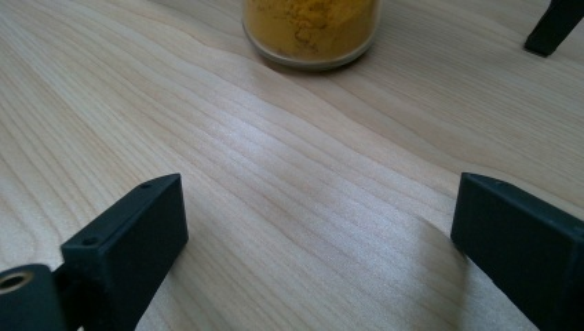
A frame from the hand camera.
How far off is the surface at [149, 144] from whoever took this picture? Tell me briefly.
0.163 m from the camera.

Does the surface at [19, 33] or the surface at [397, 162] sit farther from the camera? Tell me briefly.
Farther: the surface at [19, 33]

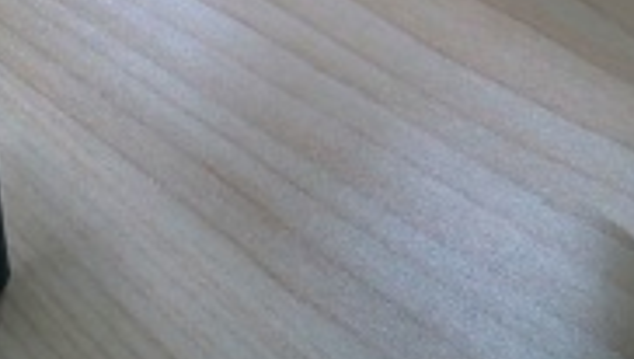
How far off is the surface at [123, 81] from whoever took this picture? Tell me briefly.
0.153 m from the camera.

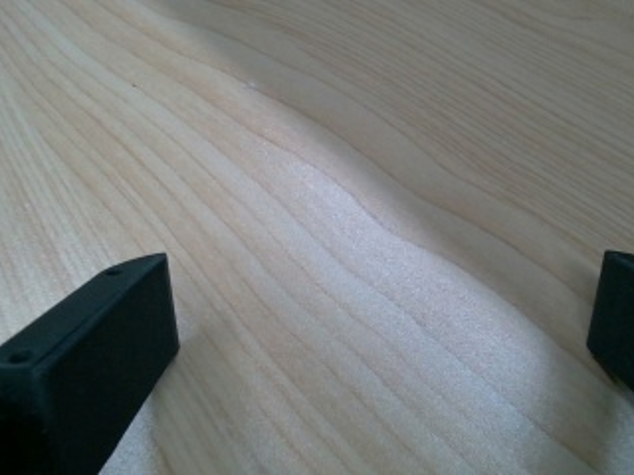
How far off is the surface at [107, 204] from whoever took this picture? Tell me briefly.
0.169 m from the camera.

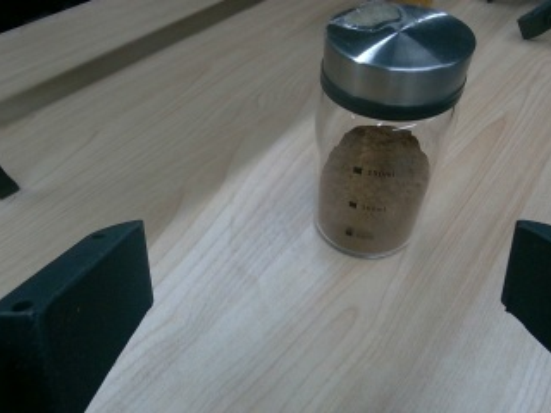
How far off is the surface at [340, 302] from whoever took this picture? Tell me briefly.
0.205 m from the camera.

